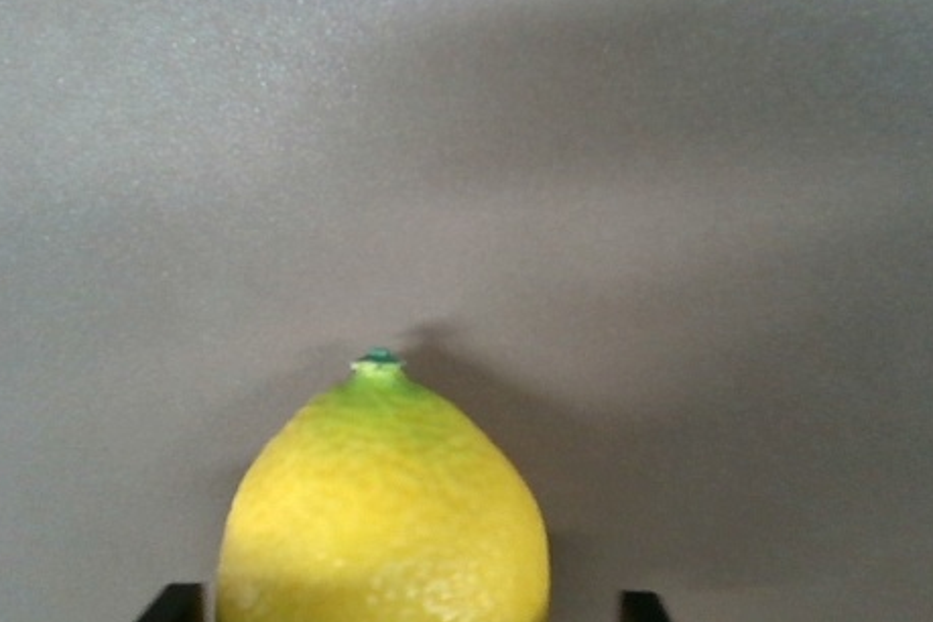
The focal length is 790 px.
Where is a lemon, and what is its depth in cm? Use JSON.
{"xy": [385, 572], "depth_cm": 11.8}
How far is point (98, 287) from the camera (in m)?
0.17
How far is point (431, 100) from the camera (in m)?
0.15
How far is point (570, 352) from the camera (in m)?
0.16
